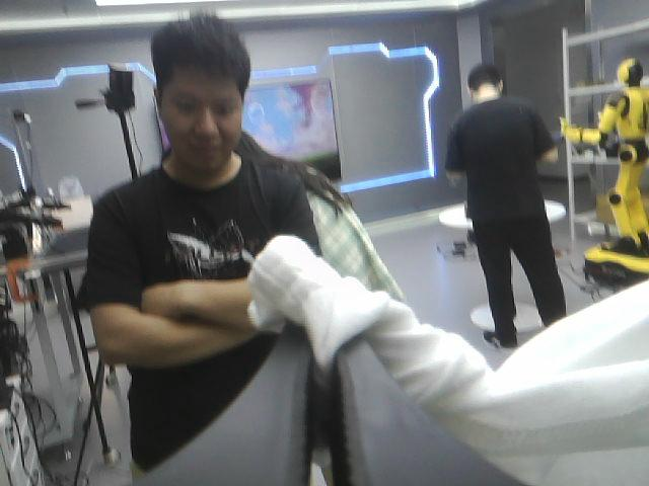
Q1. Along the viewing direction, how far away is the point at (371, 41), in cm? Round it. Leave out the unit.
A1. 477

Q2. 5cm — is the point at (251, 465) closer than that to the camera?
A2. nope

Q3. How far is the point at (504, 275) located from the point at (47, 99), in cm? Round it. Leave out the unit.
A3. 364

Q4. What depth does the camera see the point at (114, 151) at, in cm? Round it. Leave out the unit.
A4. 420

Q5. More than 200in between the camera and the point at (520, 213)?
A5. nope

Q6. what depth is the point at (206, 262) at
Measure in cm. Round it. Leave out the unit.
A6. 90

